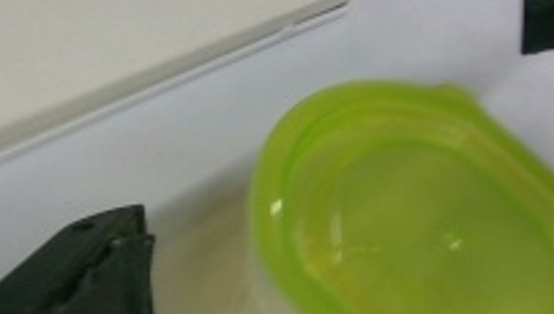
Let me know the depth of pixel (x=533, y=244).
around 15.7 cm
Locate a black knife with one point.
This photo doesn't show any black knife.
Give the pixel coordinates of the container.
(x=438, y=263)
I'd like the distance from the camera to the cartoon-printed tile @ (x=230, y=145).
No cartoon-printed tile in view, so I can't say.
